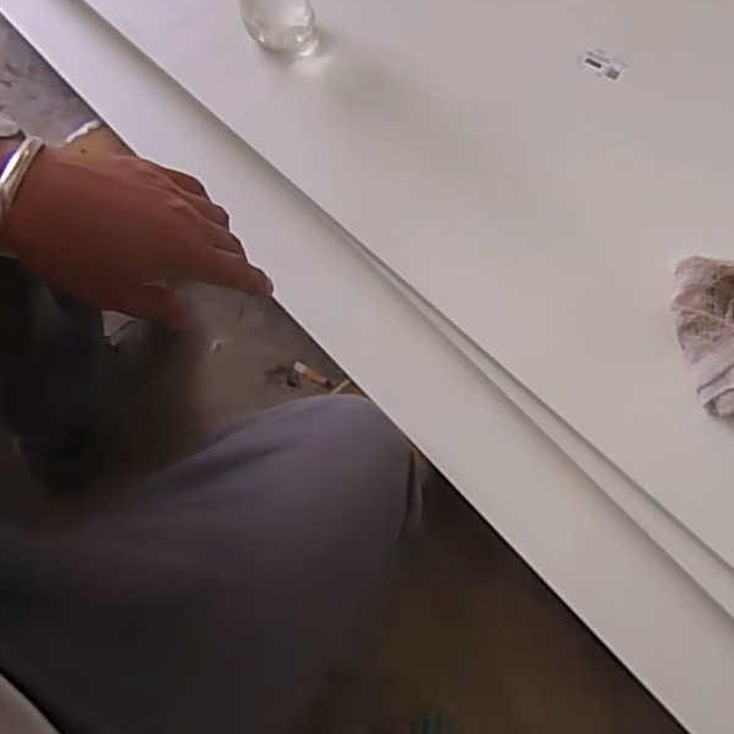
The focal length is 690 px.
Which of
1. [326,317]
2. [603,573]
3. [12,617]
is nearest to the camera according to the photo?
[12,617]

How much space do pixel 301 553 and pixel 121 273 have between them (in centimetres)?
26.0

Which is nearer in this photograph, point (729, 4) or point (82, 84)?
point (729, 4)

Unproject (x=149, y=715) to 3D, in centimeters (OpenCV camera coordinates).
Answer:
(-14.0, 22.5, 50.6)

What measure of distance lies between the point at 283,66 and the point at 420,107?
17.7 centimetres

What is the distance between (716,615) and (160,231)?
56.2cm

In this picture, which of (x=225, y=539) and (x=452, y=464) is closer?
(x=225, y=539)

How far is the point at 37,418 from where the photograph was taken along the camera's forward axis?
0.72 metres

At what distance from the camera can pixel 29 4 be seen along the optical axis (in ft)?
3.06

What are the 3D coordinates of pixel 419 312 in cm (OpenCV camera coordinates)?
(5.6, -5.9, 70.3)

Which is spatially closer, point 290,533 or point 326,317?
point 290,533

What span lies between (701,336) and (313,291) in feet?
1.27

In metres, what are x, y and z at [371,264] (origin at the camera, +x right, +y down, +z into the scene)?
(0.007, -0.110, 0.716)

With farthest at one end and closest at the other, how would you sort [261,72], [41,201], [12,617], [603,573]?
1. [261,72]
2. [603,573]
3. [12,617]
4. [41,201]

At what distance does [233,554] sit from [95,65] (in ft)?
2.26

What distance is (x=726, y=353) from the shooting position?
608 millimetres

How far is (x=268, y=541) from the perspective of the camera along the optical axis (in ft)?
1.82

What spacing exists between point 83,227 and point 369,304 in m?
0.36

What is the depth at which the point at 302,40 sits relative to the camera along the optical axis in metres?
0.81

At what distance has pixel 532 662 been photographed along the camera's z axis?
73.9cm

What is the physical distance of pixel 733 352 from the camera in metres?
0.61

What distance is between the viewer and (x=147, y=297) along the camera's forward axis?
0.42 m

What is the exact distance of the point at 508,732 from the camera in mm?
729
